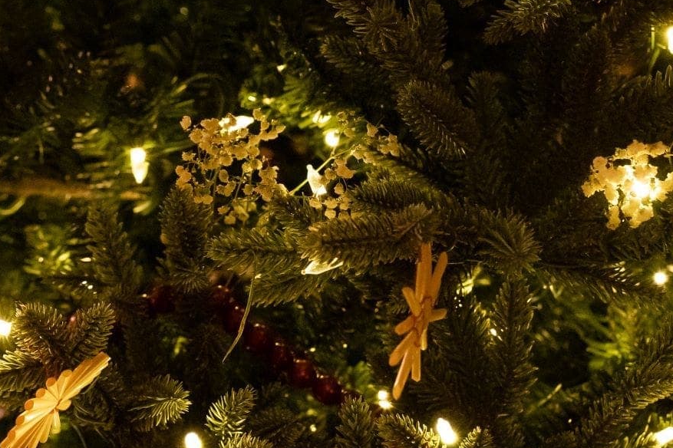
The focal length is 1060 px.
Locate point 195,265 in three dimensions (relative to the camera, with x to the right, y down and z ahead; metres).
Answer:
(-0.10, 0.03, 0.77)

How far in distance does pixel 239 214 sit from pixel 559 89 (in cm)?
25

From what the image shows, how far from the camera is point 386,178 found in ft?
2.46

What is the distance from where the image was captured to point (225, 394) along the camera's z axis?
2.59 feet

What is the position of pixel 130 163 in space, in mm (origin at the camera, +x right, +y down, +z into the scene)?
(-180, -53, 912)

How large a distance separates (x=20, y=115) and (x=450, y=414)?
44cm

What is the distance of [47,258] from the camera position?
3.14ft

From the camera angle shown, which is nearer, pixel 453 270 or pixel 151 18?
pixel 453 270

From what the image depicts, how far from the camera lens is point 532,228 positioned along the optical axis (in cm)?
72

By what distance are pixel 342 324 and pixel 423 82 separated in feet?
0.90

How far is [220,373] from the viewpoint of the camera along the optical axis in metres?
0.82

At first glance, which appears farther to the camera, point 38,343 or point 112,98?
point 112,98

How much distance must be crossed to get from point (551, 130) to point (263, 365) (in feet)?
0.99

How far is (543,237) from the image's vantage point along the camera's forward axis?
716mm

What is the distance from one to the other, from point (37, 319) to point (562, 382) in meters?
0.49

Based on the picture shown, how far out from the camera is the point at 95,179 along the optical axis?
36.8 inches

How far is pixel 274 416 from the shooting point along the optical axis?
29.5 inches

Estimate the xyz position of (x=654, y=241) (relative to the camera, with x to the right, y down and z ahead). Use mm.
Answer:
(205, 11, 714)

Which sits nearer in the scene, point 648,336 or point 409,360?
point 409,360

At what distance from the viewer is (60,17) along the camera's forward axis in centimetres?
97

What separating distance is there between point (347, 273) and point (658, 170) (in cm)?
23
